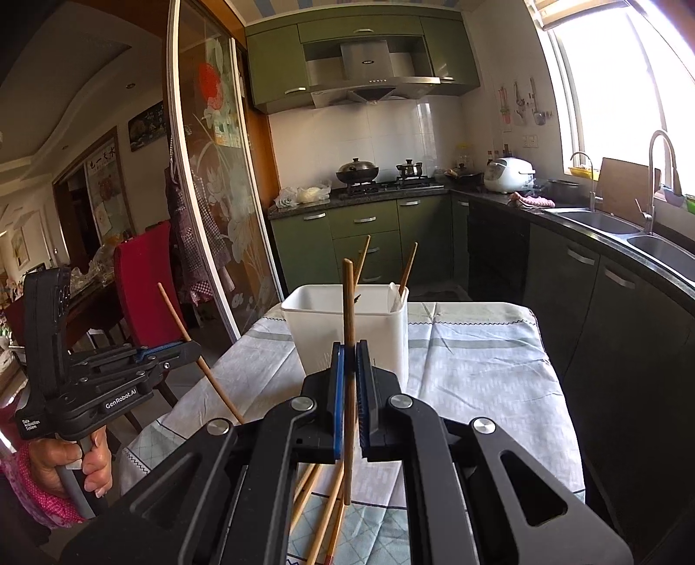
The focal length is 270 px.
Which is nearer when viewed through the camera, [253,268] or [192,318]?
[253,268]

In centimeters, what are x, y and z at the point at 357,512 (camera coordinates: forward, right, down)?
(20.3, 1.3, 23.1)

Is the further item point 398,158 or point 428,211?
point 398,158

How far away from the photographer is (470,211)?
1.412 meters

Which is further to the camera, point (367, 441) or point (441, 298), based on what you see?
point (441, 298)

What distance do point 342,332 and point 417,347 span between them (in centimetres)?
20.0

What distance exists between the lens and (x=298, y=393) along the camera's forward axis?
15.01 inches

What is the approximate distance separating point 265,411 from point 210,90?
1.390m

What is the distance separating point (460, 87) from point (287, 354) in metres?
2.252

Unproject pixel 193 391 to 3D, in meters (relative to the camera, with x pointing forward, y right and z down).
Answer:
(0.400, -0.273, 0.188)

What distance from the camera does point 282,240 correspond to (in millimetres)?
1795

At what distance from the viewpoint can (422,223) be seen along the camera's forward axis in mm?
1765

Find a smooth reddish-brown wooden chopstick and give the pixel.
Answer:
(348,330)

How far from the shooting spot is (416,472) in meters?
0.049

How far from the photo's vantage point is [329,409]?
0.256 feet

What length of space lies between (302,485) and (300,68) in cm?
213.9

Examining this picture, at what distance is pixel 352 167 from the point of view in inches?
69.32

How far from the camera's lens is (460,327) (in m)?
0.458
